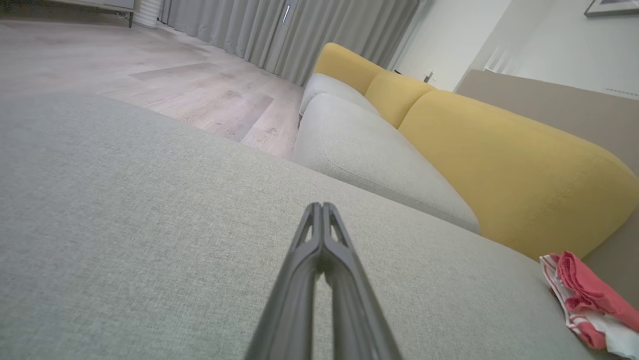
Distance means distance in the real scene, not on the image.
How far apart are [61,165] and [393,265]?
33.0 cm

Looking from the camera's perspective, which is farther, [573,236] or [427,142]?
[427,142]

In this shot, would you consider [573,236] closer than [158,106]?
Yes

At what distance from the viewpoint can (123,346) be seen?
0.124 meters

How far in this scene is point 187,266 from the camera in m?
0.173

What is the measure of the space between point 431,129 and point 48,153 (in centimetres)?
137.8

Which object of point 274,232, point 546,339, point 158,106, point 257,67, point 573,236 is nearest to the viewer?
point 274,232

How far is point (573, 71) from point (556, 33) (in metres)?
0.366

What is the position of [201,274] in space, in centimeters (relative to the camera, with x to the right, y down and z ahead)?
(-8.4, 6.0, 17.3)

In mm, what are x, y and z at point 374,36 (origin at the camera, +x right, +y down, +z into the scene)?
(723, -2035, 3175)

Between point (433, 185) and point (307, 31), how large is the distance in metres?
3.179

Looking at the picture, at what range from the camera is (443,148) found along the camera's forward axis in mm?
1119

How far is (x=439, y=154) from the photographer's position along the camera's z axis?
1.116m

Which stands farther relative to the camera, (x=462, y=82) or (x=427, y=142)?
(x=462, y=82)

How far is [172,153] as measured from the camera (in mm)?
279

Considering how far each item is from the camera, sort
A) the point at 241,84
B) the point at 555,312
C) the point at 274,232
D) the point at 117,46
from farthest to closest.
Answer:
1. the point at 241,84
2. the point at 117,46
3. the point at 555,312
4. the point at 274,232

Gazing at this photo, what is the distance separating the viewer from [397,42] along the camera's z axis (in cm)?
322.4

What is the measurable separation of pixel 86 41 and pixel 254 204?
6.786 feet

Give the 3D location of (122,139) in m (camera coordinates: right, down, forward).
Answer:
(-0.219, -0.057, 0.266)

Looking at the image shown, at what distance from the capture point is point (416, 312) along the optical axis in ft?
0.751

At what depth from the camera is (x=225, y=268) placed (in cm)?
18.4

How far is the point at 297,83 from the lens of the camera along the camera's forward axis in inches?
134.56

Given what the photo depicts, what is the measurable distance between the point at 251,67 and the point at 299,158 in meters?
2.758
